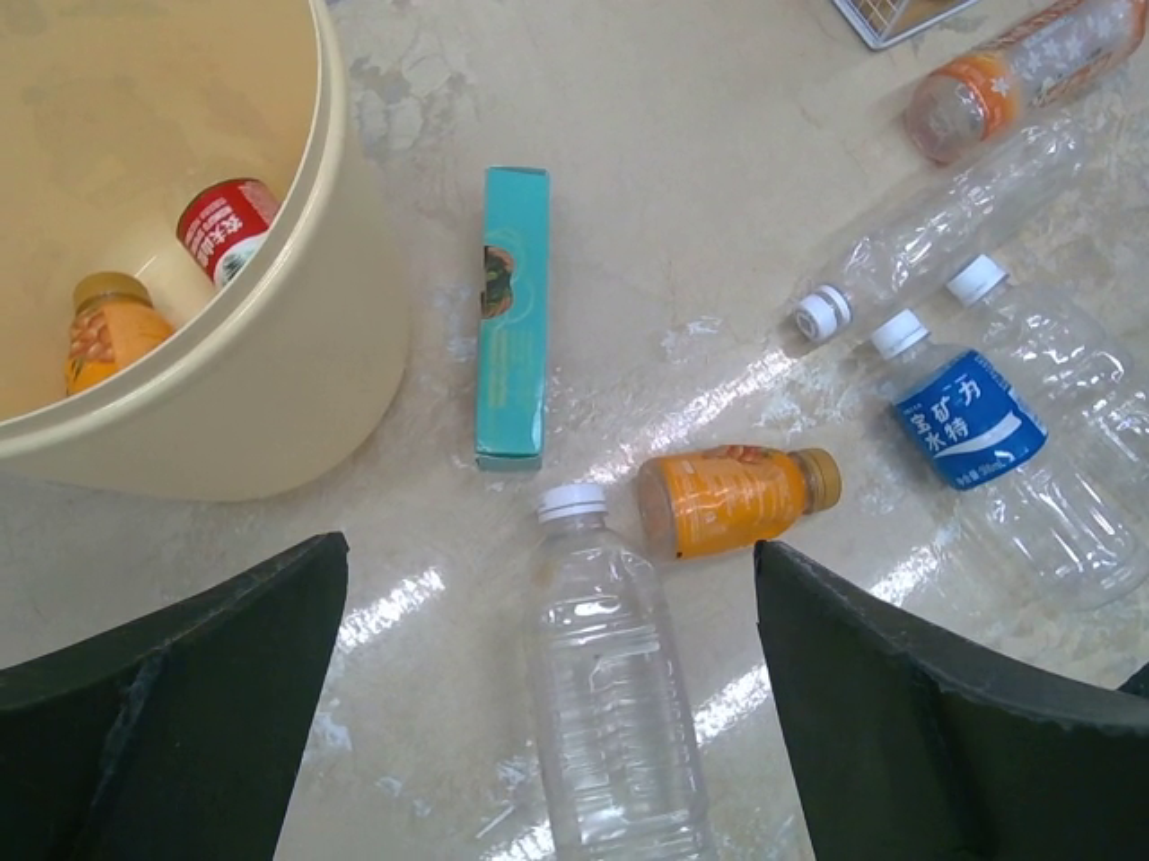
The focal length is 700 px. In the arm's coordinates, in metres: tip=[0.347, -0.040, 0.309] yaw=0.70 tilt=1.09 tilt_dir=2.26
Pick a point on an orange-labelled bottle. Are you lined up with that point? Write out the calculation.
Orange-labelled bottle: at (727, 497)
Where the gripper would land if it went straight down: (553, 587)
Error right in the picture ≈ 0.098 m
Error up in the picture ≈ 0.050 m
Picture right, in the arm's axes = (cos(yaw), sin(yaw)) = (cos(0.70), sin(0.70)) = (0.765, 0.644)
Picture up, in the arm's axes = (-sin(yaw), cos(yaw)) = (-0.644, 0.765)
Move = error right · picture right + error up · picture up = 0.098 · (0.765, 0.644) + 0.050 · (-0.644, 0.765) = (0.043, 0.101) m
Goal = tip + move = (0.347, -0.040) + (0.043, 0.101) = (0.390, 0.061) m
Distance to move = √(0.043² + 0.101²) = 0.110 m
Lined up (within 0.02 m)? 0.110 ≥ 0.02, so no
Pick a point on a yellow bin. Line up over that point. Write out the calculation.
Yellow bin: at (133, 103)
Where the gripper would land if it went straight down: (553, 587)
Error right in the picture ≈ -0.229 m
Error up in the picture ≈ 0.253 m
Picture right, in the arm's axes = (cos(yaw), sin(yaw)) = (cos(0.70), sin(0.70)) = (0.765, 0.644)
Picture up, in the arm's axes = (-sin(yaw), cos(yaw)) = (-0.644, 0.765)
Move = error right · picture right + error up · picture up = -0.229 · (0.765, 0.644) + 0.253 · (-0.644, 0.765) = (-0.338, 0.046) m
Goal = tip + move = (0.347, -0.040) + (-0.338, 0.046) = (0.009, 0.006) m
Distance to move = √((-0.338)² + 0.046²) = 0.341 m
Lined up before moving (within 0.02 m)? 0.341 ≥ 0.02, so no
